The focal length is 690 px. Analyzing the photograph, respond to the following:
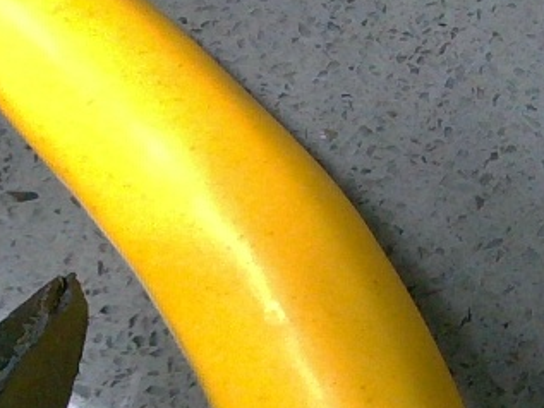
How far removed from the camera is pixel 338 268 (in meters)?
0.114

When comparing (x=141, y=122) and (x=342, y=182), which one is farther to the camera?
(x=342, y=182)

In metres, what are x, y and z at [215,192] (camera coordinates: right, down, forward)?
(-0.009, -0.002, 0.116)

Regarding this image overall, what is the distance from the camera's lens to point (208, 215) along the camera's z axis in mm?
115

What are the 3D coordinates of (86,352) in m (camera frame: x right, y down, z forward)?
(-0.038, 0.030, 0.145)

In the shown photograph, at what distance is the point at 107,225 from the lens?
0.419 ft

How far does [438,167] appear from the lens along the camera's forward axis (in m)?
0.155

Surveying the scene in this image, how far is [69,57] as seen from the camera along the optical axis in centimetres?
12.5

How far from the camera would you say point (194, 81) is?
12.7 cm

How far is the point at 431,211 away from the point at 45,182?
3.38 inches

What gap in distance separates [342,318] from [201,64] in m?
0.056

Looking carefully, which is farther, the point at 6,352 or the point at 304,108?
the point at 304,108

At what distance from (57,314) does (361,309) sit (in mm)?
47

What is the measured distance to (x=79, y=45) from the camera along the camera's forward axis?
0.126 m

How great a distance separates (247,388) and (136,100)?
53 mm

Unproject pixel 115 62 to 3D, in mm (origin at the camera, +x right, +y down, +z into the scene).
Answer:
(-29, -26, 124)

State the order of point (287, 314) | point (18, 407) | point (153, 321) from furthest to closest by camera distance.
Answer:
point (153, 321) > point (287, 314) > point (18, 407)

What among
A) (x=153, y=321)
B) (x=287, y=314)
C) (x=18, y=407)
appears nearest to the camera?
(x=18, y=407)

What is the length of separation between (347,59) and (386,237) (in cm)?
4.4

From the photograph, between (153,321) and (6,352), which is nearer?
(6,352)

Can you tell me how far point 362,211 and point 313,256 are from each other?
4.2 centimetres

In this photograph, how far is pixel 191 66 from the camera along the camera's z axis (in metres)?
0.129

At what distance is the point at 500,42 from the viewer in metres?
0.163
